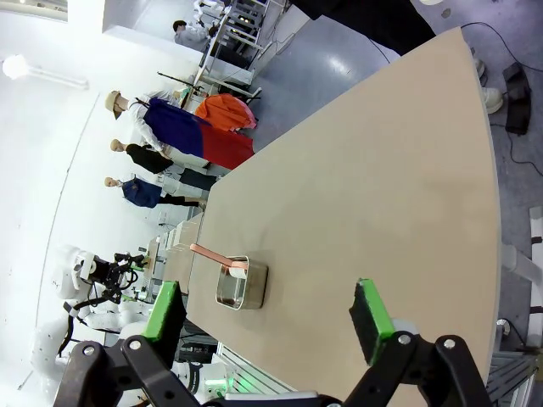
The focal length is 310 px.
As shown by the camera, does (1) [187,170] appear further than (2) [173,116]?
Yes

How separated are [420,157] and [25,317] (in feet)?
16.460

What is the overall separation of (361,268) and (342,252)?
56mm

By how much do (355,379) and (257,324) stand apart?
329 mm

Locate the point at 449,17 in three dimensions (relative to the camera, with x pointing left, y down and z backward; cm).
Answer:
(-103.8, -113.2, -133.9)

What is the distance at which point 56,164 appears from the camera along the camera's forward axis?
3724 mm

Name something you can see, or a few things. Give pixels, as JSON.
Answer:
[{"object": "pan", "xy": [243, 284]}]

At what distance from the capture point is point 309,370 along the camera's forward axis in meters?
0.476

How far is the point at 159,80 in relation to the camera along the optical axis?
13.298 feet

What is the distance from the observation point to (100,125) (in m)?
4.135

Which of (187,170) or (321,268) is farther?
(187,170)

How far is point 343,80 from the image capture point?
2.185 meters

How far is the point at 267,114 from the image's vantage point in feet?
11.197

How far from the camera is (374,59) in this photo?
1886 mm

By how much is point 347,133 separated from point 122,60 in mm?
4269

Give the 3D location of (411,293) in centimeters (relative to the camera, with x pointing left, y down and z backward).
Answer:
(-17.8, 10.8, -35.5)

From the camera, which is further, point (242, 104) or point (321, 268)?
point (242, 104)

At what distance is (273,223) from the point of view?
2.433ft
